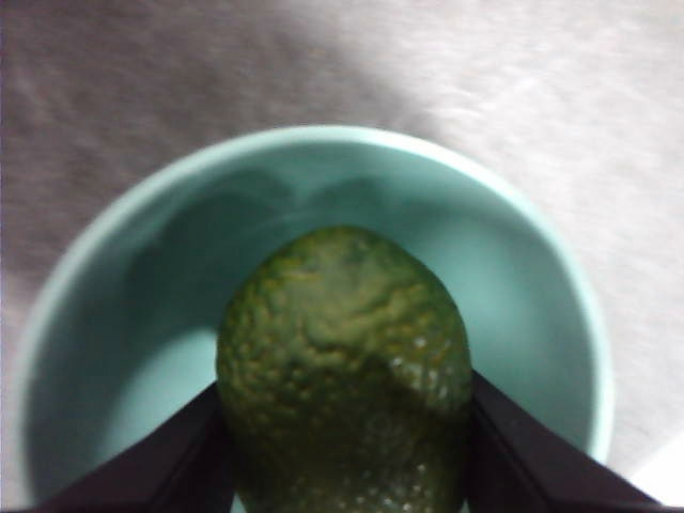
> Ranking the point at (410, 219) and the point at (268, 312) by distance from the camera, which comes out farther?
The point at (410, 219)
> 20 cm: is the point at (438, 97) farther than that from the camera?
Nope
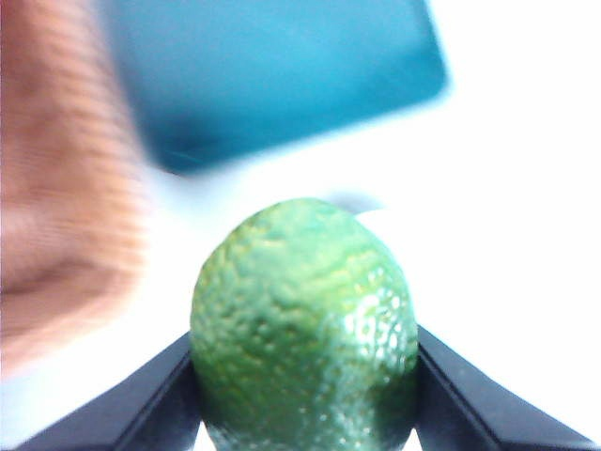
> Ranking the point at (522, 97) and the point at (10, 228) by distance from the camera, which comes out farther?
The point at (522, 97)
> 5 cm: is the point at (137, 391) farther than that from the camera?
Yep
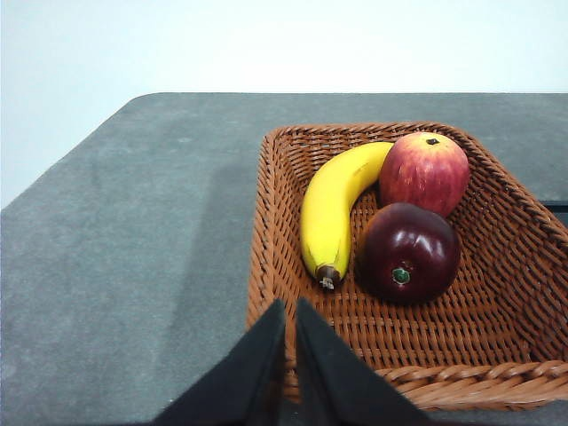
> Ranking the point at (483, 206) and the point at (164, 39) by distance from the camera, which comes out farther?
The point at (164, 39)
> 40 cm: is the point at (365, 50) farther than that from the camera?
Yep
